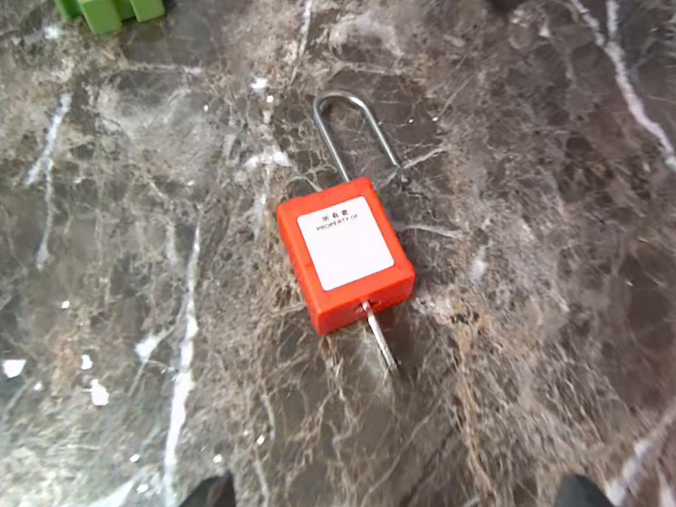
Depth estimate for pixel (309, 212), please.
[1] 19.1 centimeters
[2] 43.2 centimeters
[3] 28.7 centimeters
[1] 19.1 centimeters
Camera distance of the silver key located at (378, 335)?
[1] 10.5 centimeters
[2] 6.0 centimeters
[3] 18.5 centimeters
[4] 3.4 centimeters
[3] 18.5 centimeters
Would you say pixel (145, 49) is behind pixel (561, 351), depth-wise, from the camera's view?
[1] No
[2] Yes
[2] Yes
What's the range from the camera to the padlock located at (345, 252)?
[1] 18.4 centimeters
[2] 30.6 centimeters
[1] 18.4 centimeters
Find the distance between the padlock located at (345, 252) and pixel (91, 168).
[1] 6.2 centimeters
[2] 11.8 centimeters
[2] 11.8 centimeters
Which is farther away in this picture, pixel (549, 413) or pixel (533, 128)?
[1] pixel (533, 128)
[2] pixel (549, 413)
[1] pixel (533, 128)
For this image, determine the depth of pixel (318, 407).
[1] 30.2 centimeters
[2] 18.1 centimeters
[2] 18.1 centimeters
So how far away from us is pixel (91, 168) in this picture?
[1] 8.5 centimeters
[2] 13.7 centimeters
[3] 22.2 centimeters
[3] 22.2 centimeters
